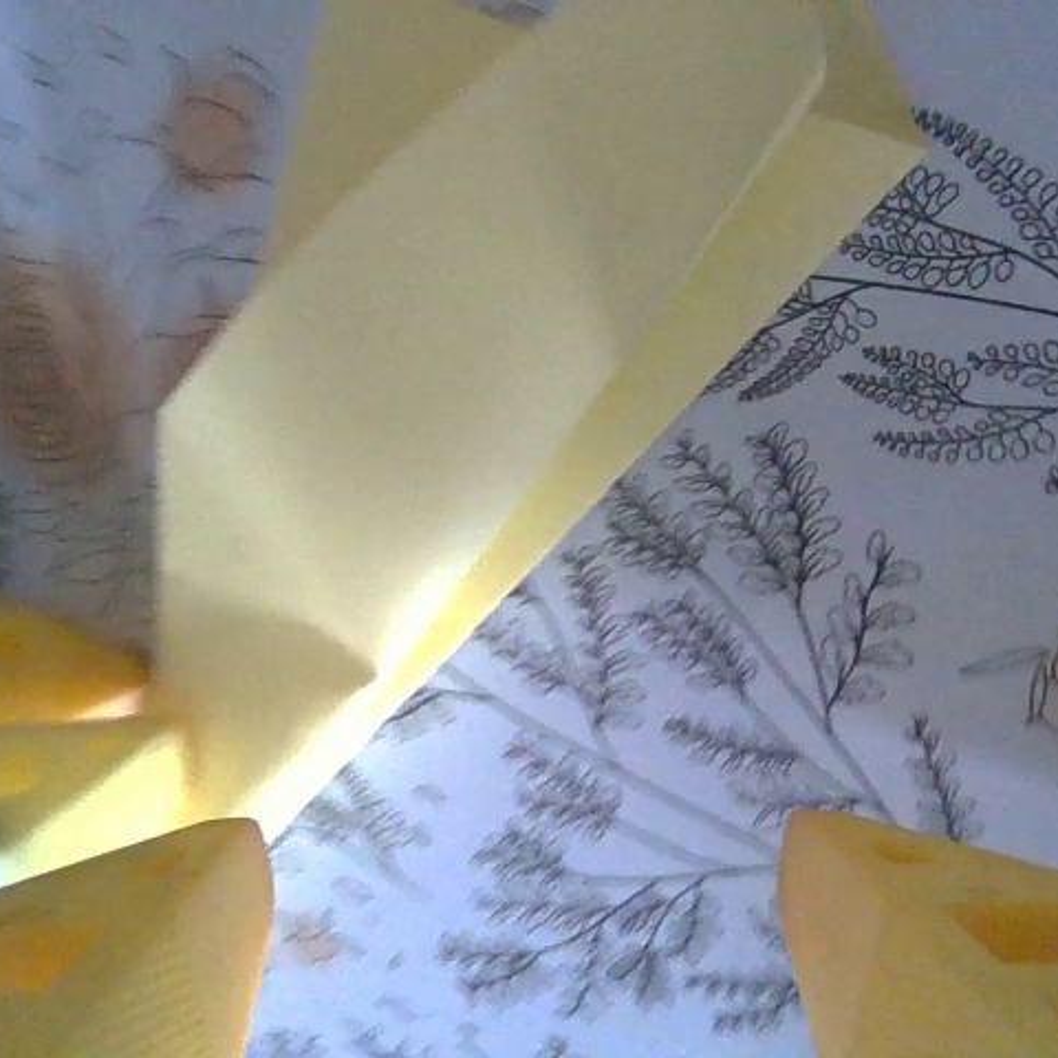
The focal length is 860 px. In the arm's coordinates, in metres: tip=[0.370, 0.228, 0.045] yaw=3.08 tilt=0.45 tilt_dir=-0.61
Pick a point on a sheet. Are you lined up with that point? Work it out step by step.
Sheet: pixel (466, 375)
Spot straight below the gripper: (610, 734)
Offset right in the picture: about -0.012 m
Offset up in the picture: about 0.050 m
Picture right, in the arm's axes = (cos(yaw), sin(yaw)) = (cos(3.08), sin(3.08)) = (-0.998, 0.062)
Picture up, in the arm's axes = (-sin(yaw), cos(yaw)) = (-0.062, -0.998)
Move = offset right * picture right + offset up * picture up = -0.012 * (-0.998, 0.062) + 0.050 * (-0.062, -0.998) = (0.009, -0.051) m
Goal = tip + move = (0.370, 0.228) + (0.009, -0.051) = (0.379, 0.177) m
Distance to move = sqrt(0.009^2 + (-0.051)^2) = 0.052 m
Lined up (within 0.02 m)? 0.052 >= 0.02, so no
